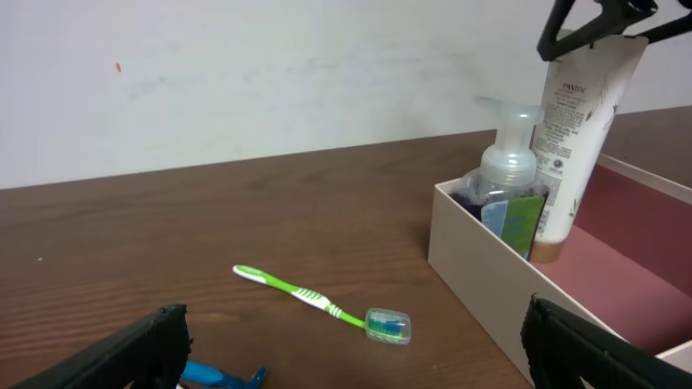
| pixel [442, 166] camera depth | 55.0 cm. |
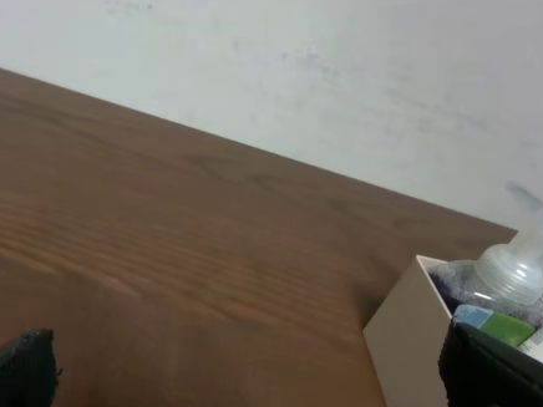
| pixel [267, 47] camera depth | 54.7 cm. |
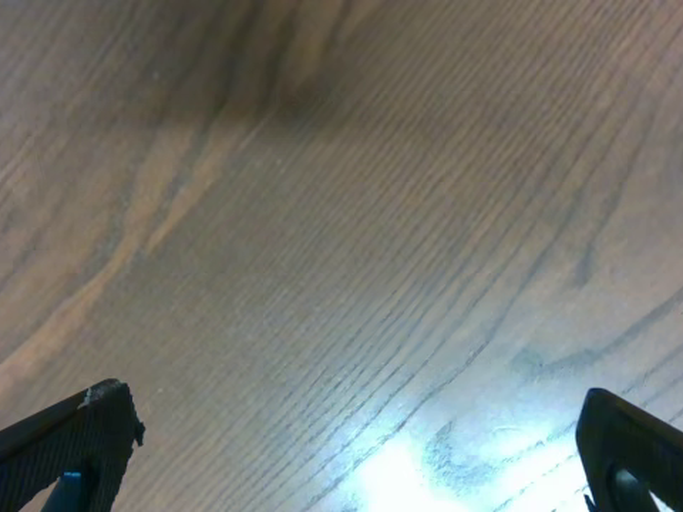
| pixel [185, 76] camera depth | 24.3 cm. |
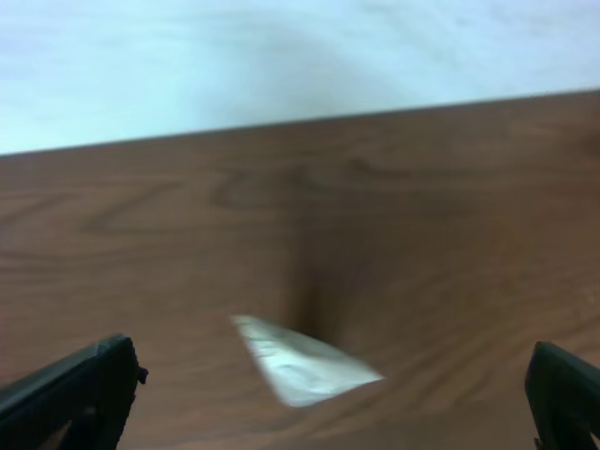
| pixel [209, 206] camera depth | 45.7 cm. |
